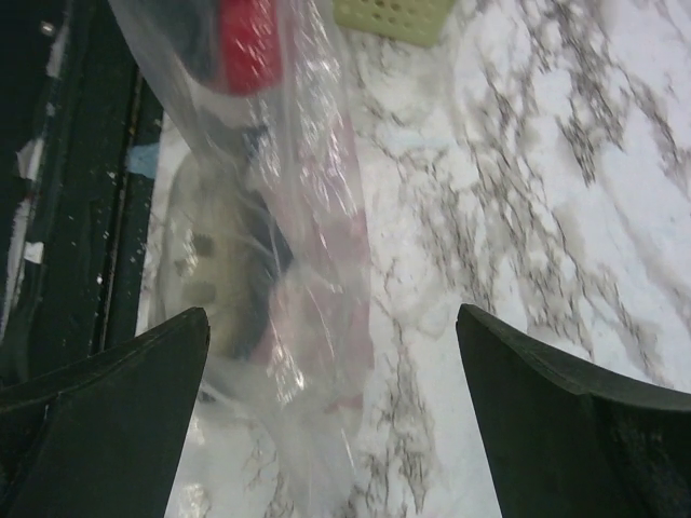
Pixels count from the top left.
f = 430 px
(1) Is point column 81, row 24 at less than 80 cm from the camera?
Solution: Yep.
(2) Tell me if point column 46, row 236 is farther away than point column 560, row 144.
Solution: Nope.
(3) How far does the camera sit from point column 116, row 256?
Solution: ~33.0 cm.
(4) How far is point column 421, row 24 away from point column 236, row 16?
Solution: ~20.6 cm.
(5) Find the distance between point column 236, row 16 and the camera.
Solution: ~23.2 cm.
